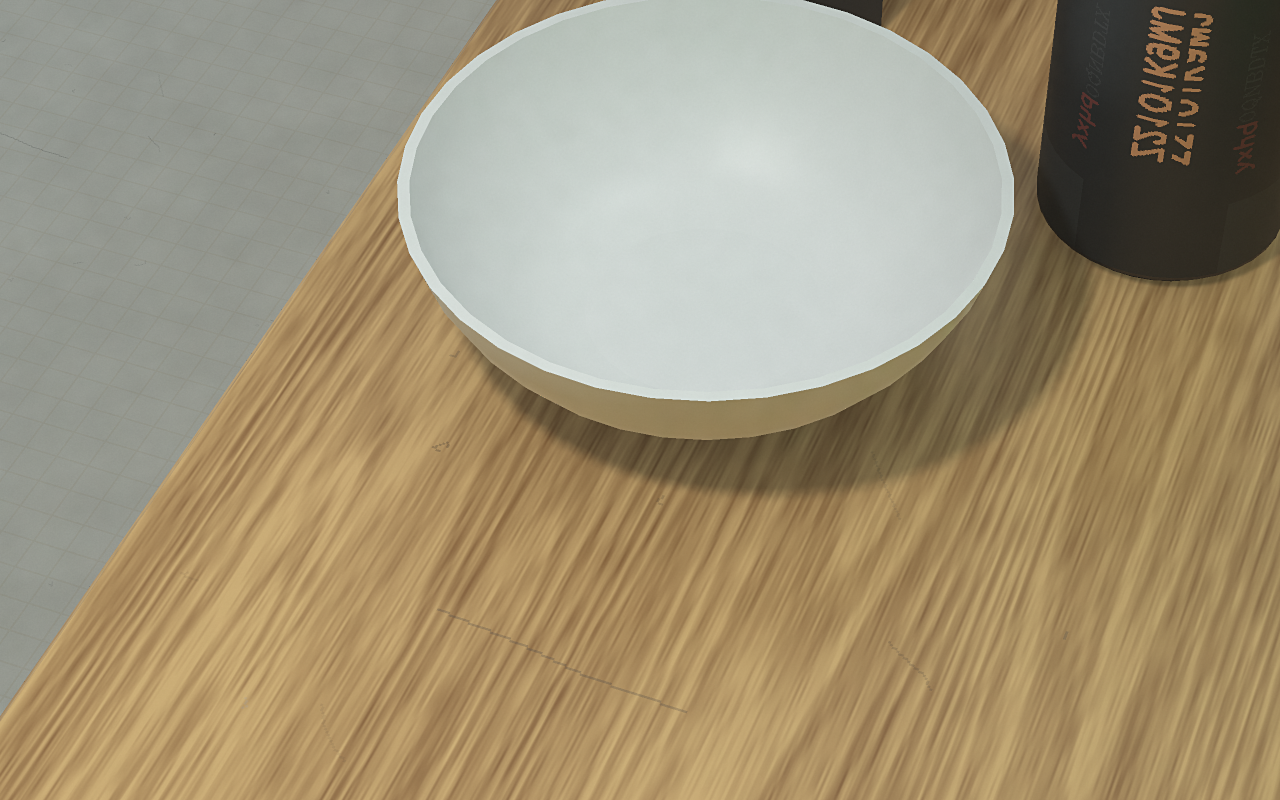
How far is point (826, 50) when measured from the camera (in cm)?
76.6

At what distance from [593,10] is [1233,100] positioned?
169 mm

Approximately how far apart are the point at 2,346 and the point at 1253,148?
1038 mm

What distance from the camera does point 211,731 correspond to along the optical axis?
65.9cm

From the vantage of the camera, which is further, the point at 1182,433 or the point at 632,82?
the point at 632,82

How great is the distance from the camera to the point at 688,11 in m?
0.769

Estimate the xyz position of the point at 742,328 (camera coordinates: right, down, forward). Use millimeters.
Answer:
(26, -18, 743)

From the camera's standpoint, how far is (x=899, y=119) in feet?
2.484

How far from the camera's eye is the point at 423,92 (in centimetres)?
177.8

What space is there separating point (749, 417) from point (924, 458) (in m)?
0.064

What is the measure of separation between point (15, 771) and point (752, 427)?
18.6cm

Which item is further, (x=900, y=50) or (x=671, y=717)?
(x=900, y=50)

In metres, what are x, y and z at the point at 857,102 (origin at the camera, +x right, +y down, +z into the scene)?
(0.057, -0.079, 0.765)

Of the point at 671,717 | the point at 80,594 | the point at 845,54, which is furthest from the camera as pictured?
the point at 80,594

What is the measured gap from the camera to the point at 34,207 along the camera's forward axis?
5.605 ft

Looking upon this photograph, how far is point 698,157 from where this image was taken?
2.550ft

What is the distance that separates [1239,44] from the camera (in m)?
0.698

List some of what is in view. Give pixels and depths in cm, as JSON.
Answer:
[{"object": "bowl", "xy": [705, 210], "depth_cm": 77.3}]
